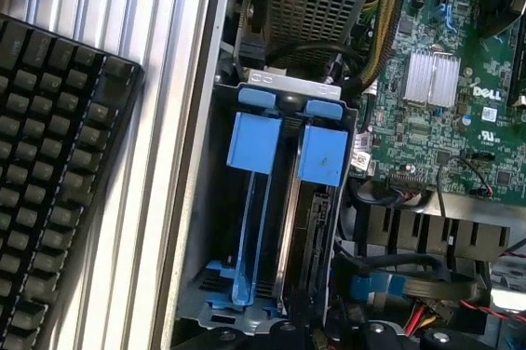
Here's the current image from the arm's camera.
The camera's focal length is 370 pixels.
To fit around the silver heatsink seen at <433, 73>, the fingers should spread 4 cm.
Judging by eye, the silver heatsink seen at <433, 73> is 31 cm from the camera.
